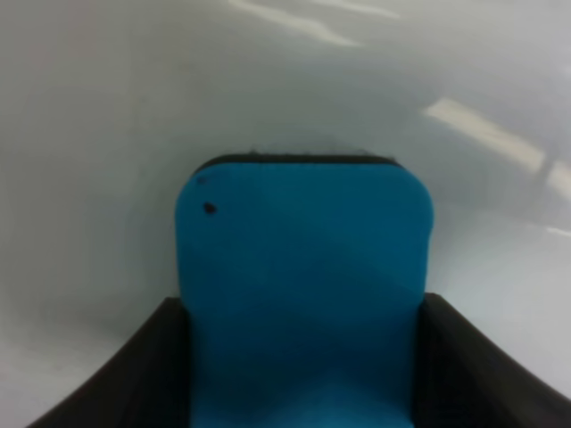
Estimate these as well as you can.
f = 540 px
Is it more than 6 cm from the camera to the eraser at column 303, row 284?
Yes.
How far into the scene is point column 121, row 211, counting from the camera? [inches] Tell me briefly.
The depth of point column 121, row 211 is 5.4 in.
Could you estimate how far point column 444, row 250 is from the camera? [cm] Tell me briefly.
Point column 444, row 250 is at a depth of 14.2 cm.
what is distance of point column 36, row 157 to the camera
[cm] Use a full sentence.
The distance between the lens and point column 36, row 157 is 13.3 cm.
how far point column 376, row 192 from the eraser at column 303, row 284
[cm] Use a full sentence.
Measured in 3D, the distance from point column 376, row 192 to the eraser at column 303, row 284 is 2.8 cm.
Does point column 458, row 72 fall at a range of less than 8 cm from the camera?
No.
